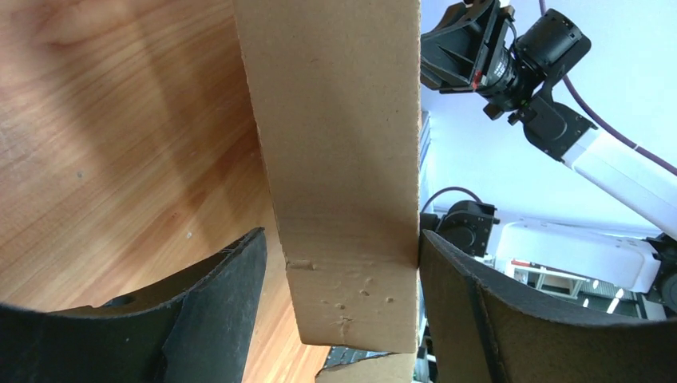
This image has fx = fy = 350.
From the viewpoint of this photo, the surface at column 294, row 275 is 14.4 cm away.
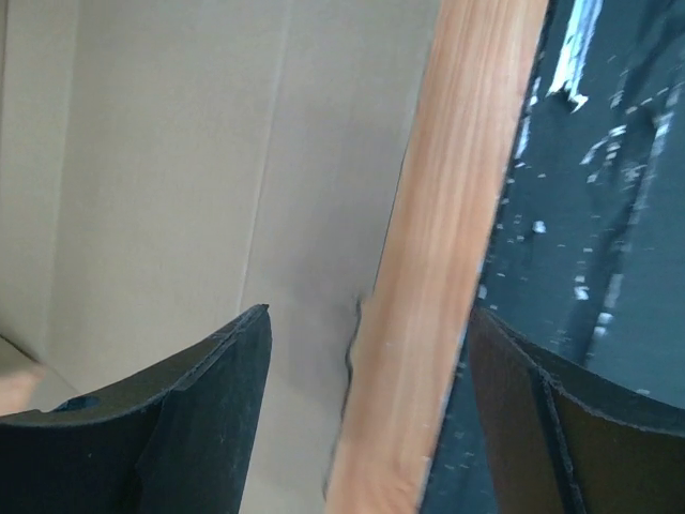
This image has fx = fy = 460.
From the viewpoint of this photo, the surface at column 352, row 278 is 26.0 cm away.
